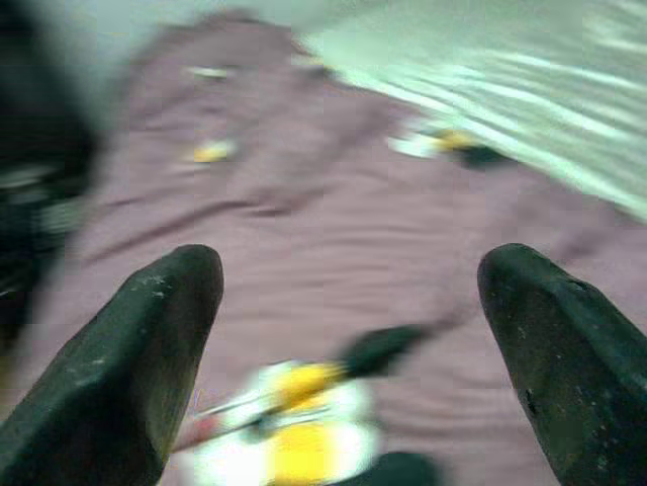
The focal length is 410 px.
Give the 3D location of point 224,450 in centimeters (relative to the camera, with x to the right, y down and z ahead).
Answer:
(-5.2, 10.8, 21.3)

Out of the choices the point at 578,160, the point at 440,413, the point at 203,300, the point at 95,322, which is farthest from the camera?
the point at 578,160

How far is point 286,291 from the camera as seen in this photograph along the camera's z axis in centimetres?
29.3

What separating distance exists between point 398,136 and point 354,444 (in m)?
0.316

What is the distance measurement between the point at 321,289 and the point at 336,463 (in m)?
0.117

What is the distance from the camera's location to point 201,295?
9.0 centimetres

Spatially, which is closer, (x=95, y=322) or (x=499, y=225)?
(x=95, y=322)

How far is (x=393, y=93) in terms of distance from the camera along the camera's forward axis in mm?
575

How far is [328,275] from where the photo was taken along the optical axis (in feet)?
0.959

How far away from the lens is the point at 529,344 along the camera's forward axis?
3.16 inches

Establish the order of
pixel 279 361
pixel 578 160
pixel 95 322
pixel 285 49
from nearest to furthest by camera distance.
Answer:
1. pixel 95 322
2. pixel 279 361
3. pixel 578 160
4. pixel 285 49

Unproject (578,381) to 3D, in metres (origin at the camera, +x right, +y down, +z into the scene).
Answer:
(0.041, 0.022, 0.065)

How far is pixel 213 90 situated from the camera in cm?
80.9

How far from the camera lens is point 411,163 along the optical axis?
377 millimetres

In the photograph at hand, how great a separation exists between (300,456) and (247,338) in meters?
0.090

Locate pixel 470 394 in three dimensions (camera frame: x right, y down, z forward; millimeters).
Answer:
(67, 70, 189)

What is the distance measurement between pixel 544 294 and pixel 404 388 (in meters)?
0.146

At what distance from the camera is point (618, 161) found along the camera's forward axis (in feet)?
1.071

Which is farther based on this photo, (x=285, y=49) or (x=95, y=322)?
(x=285, y=49)

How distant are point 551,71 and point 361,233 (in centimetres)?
35.2

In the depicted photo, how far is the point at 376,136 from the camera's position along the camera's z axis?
1.431 ft

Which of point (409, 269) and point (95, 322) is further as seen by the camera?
point (409, 269)
